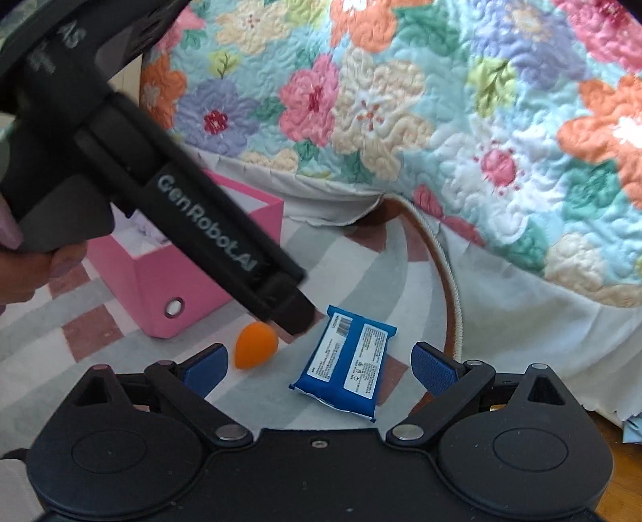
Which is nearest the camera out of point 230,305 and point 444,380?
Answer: Point 444,380.
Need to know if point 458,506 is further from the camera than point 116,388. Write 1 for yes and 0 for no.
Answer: 0
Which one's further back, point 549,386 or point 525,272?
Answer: Point 525,272.
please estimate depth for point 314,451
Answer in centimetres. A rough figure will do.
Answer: 5cm.
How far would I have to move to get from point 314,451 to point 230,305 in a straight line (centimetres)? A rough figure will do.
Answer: 32cm.
